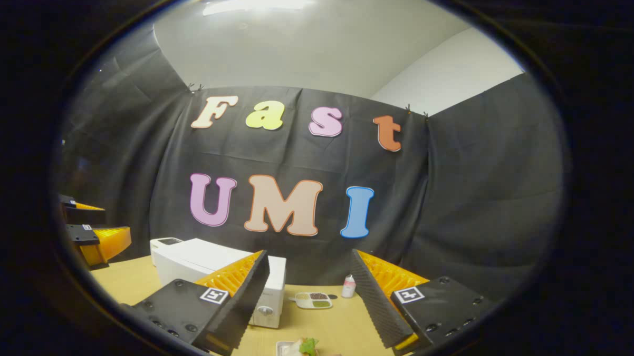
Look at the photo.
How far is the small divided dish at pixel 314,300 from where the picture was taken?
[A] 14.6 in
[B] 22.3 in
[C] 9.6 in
B
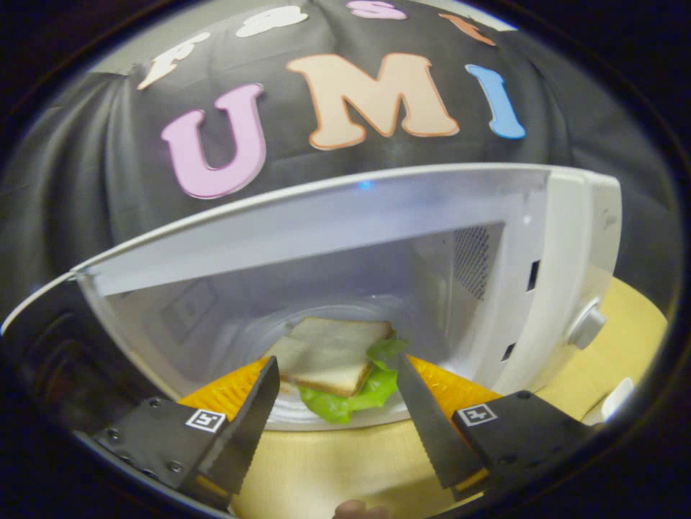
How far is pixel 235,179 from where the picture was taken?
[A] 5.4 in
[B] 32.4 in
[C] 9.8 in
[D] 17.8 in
D
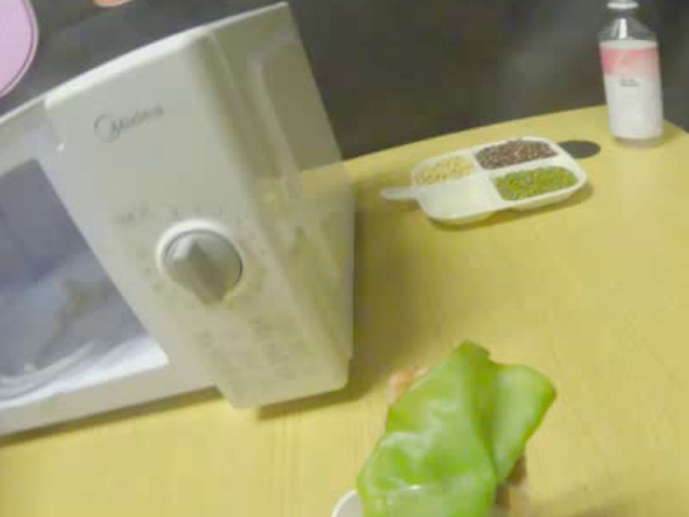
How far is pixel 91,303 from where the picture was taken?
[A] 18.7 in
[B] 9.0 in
A
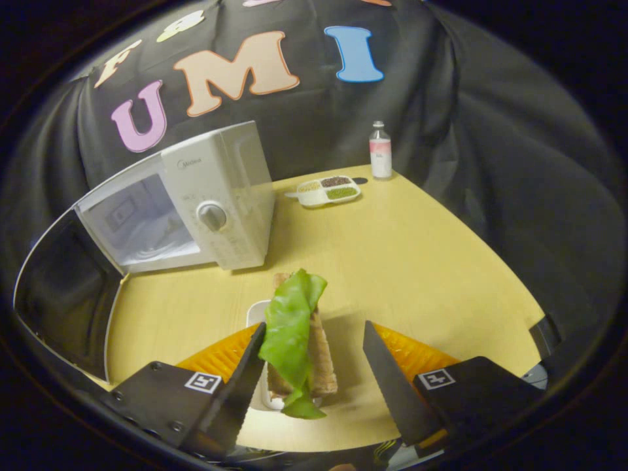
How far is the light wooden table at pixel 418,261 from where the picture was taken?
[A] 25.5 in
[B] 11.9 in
B
